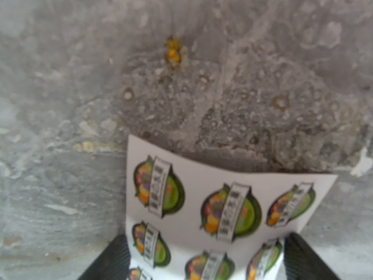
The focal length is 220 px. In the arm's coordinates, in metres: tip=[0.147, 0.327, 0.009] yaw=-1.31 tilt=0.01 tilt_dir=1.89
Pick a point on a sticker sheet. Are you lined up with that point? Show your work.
Sticker sheet: at (226, 201)
Going straight down, the gripper lands at: (209, 247)
Error right in the picture ≈ 0.006 m
Error up in the picture ≈ 0.033 m
Picture right, in the arm's axes = (cos(yaw), sin(yaw)) = (cos(-1.31), sin(-1.31)) = (0.258, -0.966)
Picture up, in the arm's axes = (-sin(yaw), cos(yaw)) = (0.966, 0.258)
Move = error right × picture right + error up × picture up = 0.006 × (0.258, -0.966) + 0.033 × (0.966, 0.258) = (0.033, 0.003) m
Target = tip + move = (0.147, 0.327) + (0.033, 0.003) = (0.180, 0.330) m
Distance to move = √(0.033² + 0.003²) = 0.033 m
Lined up (within 0.02 m)? 0.033 ≥ 0.02, so no
